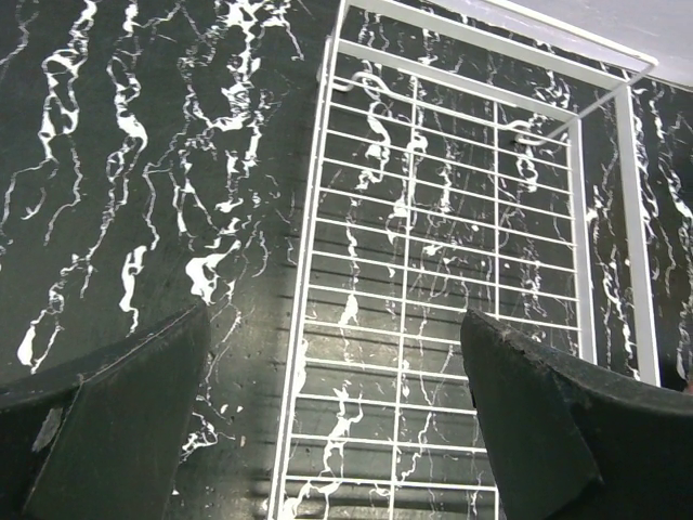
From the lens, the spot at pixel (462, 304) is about 0.396 m away.
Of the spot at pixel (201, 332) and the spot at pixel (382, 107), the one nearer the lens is the spot at pixel (201, 332).
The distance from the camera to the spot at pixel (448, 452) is 0.360 m.
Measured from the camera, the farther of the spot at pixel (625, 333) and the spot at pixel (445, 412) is the spot at pixel (625, 333).
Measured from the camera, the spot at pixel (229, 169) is 0.367 m away.
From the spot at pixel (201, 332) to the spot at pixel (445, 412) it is 0.286 m.
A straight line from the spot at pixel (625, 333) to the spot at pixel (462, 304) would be 0.190 m long.
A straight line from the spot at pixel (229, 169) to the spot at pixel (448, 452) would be 0.307 m long.
